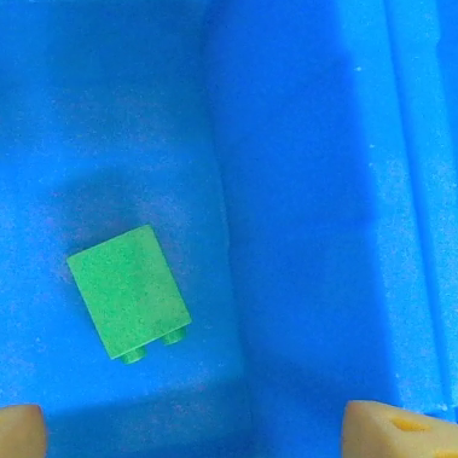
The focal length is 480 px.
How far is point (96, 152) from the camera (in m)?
0.20
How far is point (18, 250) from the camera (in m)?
0.19
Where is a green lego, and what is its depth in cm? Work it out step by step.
Pixel: (126, 283)
Edges: (108, 241), (151, 341)
Size in pixels = sqrt((151 - 108)^2 + (341 - 241)^2) = 109 px
Real size ≈ 3.8 cm
Depth = focal length * real size / size in pixels = 480 * 3.8 / 109 = 16.7 cm
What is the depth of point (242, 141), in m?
0.17
